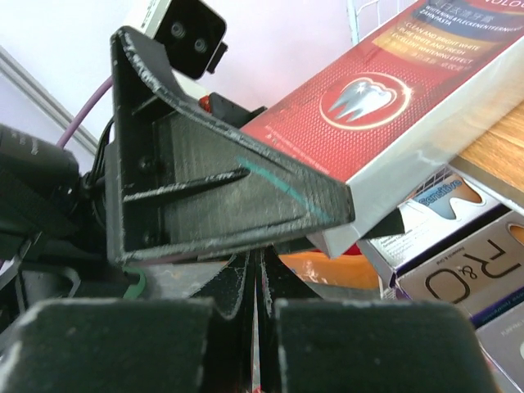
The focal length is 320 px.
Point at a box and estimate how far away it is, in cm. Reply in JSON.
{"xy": [382, 118], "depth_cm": 11.5}
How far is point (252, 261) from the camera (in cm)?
10.8
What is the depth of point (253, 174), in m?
0.106
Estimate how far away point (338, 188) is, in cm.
9.1
